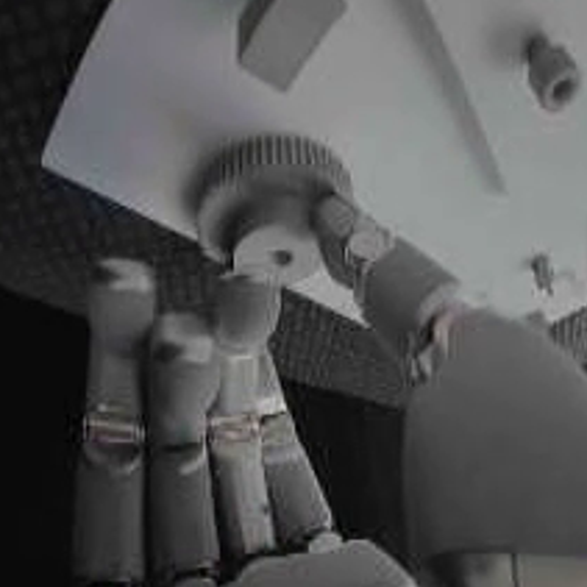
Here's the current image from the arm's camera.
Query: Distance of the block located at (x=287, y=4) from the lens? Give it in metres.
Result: 0.063 metres, roughly.
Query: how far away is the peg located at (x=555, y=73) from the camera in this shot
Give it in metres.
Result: Depth: 0.073 metres.
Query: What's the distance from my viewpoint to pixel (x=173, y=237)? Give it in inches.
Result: I'd estimate 6.3 inches.
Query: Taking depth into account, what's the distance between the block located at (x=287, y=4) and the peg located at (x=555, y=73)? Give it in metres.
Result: Looks like 0.066 metres.
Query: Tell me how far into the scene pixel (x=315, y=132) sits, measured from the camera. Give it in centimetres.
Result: Roughly 12.1 centimetres from the viewpoint.
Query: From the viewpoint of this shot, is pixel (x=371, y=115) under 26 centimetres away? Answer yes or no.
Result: yes
